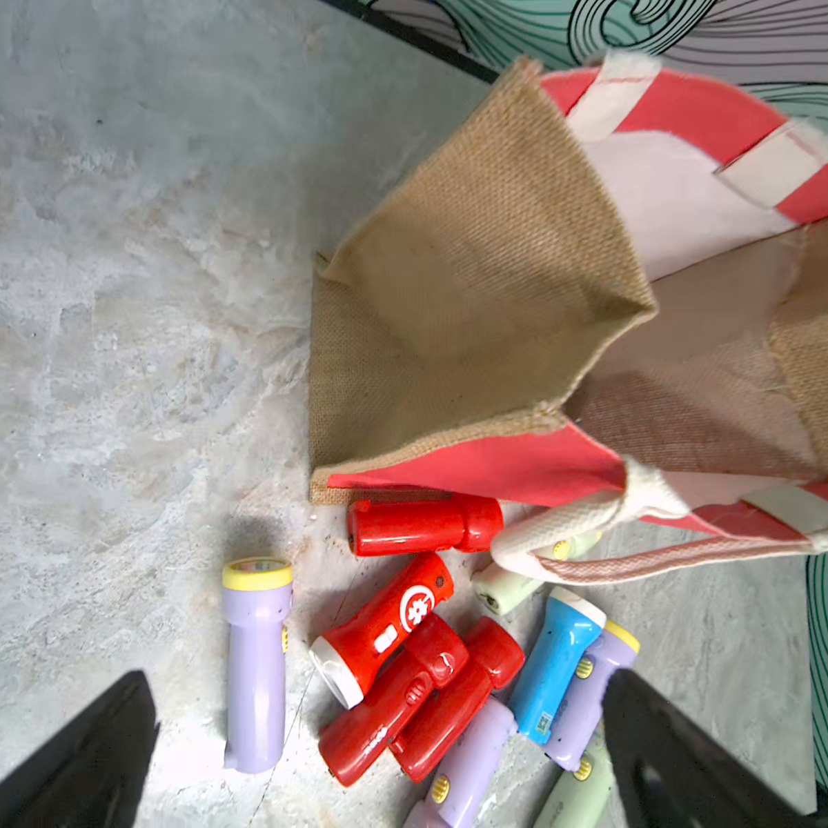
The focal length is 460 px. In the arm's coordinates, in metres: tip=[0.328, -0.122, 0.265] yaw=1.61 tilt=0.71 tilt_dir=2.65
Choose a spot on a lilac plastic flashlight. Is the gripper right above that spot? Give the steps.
Lilac plastic flashlight: pixel (258, 579)
Spot straight below the gripper: (233, 546)
Gap right in the picture ≈ 0.010 m
Gap up in the picture ≈ -0.015 m
Picture right, in the arm's axes = (cos(yaw), sin(yaw)) = (cos(1.61), sin(1.61)) = (-0.039, 0.999)
Picture up, in the arm's axes = (-sin(yaw), cos(yaw)) = (-0.999, -0.039)
Move = gap right * picture right + gap up * picture up = 0.010 * (-0.039, 0.999) + (-0.015) * (-0.999, -0.039) = (0.015, 0.011) m
New position = tip + move = (0.328, -0.122) + (0.015, 0.011) = (0.343, -0.111) m
Distance to move = sqrt(0.015^2 + 0.011^2) = 0.019 m
Lined up (within 0.02 m)? 0.019 < 0.02, so yes
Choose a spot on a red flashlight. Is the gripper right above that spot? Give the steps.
Red flashlight: pixel (433, 657)
Spot straight below the gripper: (233, 546)
Gap right in the picture ≈ 0.137 m
Gap up in the picture ≈ -0.076 m
Picture right, in the arm's axes = (cos(yaw), sin(yaw)) = (cos(1.61), sin(1.61)) = (-0.039, 0.999)
Picture up, in the arm's axes = (-sin(yaw), cos(yaw)) = (-0.999, -0.039)
Move = gap right * picture right + gap up * picture up = 0.137 * (-0.039, 0.999) + (-0.076) * (-0.999, -0.039) = (0.071, 0.140) m
New position = tip + move = (0.328, -0.122) + (0.071, 0.140) = (0.399, 0.018) m
Distance to move = sqrt(0.071^2 + 0.140^2) = 0.157 m
Lined up (within 0.02 m)? 0.157 >= 0.02, so no
